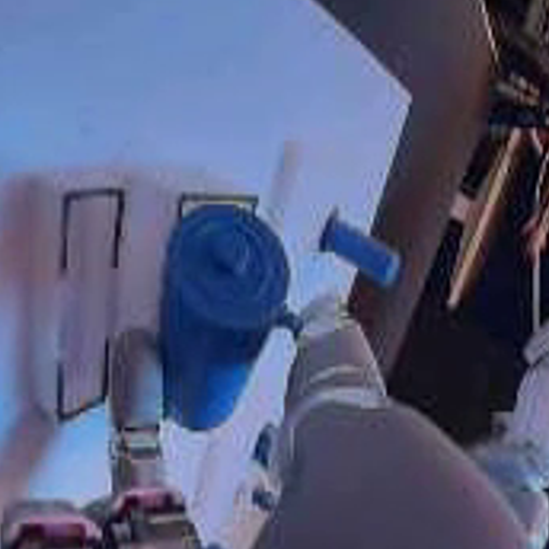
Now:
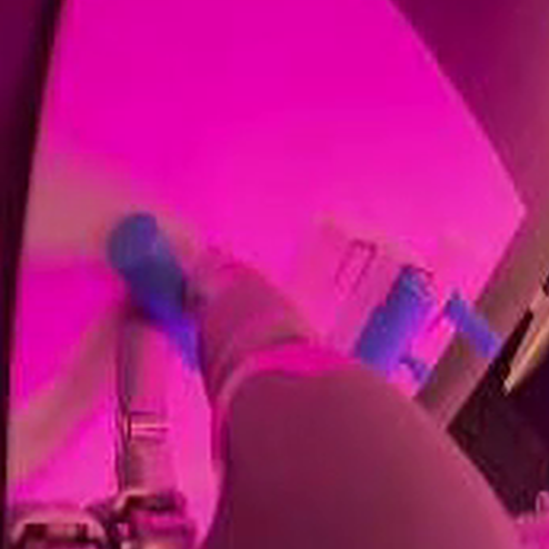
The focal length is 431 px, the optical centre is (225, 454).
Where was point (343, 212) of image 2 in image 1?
[55, 169]
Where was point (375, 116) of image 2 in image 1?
[54, 10]
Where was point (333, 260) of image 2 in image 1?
[53, 244]
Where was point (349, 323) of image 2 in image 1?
[129, 319]
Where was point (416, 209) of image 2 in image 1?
[211, 123]
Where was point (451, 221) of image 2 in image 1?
[288, 129]
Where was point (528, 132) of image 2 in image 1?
out of view
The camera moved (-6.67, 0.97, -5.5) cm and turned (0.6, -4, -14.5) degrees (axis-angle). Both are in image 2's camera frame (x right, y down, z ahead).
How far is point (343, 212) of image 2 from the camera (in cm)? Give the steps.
Same point in image 1: (55, 169)
Lens distortion: too large to triangulate
Depth ≈ 15.4 cm
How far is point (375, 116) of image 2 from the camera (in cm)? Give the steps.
Same point in image 1: (54, 10)
Lens distortion: too large to triangulate
Depth ≈ 13.2 cm
